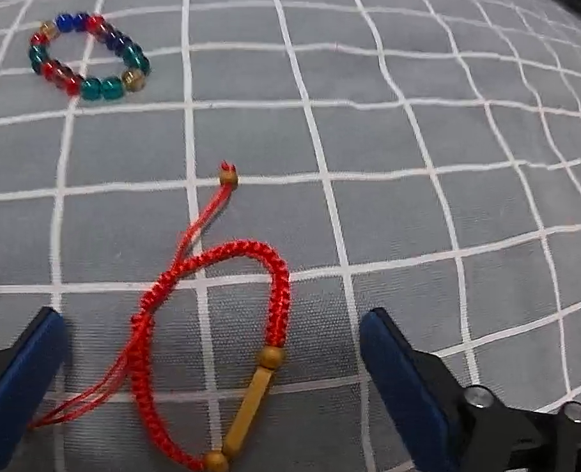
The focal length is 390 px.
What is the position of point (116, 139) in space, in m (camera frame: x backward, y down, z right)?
(-0.138, -0.037, -0.067)

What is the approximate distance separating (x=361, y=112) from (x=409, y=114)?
0.025 m

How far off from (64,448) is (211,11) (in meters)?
0.207

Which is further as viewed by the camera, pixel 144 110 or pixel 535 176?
pixel 535 176

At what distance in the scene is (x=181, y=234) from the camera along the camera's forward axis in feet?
0.424

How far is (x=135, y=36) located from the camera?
0.164 meters

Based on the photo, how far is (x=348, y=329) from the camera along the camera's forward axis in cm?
12.8

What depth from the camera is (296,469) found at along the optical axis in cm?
10.7

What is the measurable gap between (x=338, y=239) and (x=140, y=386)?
0.083 m

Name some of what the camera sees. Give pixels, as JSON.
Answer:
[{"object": "red braided cord bracelet", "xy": [273, 276]}]

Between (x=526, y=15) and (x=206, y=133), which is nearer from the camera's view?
(x=206, y=133)

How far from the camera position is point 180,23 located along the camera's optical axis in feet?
0.564

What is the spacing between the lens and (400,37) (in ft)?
0.635

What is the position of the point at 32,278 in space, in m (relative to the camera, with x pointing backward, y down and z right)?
(-0.112, 0.016, -0.086)

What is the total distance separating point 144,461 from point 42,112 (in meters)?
0.142

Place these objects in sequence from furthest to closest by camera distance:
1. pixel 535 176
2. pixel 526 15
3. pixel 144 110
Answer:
pixel 526 15 → pixel 535 176 → pixel 144 110

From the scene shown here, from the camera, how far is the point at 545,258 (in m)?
0.153

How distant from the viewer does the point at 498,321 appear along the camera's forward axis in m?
0.140
